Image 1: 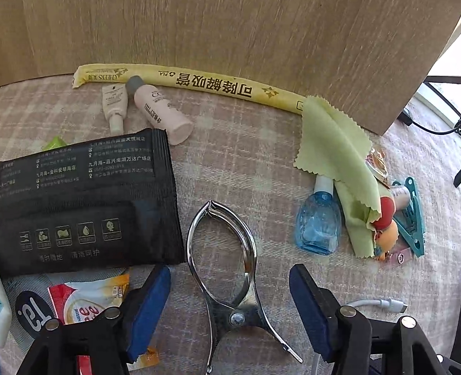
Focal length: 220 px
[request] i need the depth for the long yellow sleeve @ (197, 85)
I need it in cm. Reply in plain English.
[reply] 15.9 cm.
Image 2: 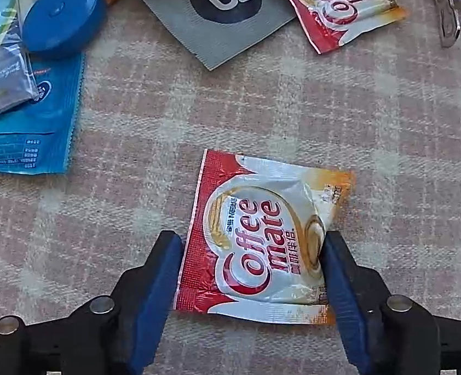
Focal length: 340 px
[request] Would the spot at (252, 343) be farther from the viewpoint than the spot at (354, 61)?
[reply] No
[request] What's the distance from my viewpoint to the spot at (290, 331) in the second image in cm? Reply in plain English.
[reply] 11.7 cm.
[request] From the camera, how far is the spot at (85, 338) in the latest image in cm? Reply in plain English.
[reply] Approximately 6.7 cm.
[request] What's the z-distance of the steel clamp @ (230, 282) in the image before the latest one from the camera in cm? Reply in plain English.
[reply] The depth is 11.8 cm.
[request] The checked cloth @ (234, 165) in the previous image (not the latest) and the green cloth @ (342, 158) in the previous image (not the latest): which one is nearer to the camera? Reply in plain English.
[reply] The green cloth, by the look of it.
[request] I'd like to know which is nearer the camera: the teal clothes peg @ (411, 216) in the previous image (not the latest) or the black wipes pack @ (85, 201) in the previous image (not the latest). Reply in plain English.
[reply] The black wipes pack, it seems.
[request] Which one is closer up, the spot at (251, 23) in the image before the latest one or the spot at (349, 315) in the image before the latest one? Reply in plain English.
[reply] The spot at (349, 315) in the image before the latest one is nearer.
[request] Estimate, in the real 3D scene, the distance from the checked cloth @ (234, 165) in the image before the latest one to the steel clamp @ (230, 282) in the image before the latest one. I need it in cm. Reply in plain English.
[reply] approx 7.3 cm
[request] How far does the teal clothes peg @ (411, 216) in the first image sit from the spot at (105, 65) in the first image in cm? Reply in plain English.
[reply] Best guess: 29.1 cm.
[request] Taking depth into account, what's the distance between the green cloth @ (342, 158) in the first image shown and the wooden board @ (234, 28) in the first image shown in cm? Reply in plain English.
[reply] Looks like 11.6 cm.
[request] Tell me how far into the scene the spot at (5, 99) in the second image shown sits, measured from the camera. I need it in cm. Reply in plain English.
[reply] The spot at (5, 99) in the second image shown sits about 13.3 cm away.
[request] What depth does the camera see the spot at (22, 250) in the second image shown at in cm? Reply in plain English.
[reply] 12.8 cm or so.
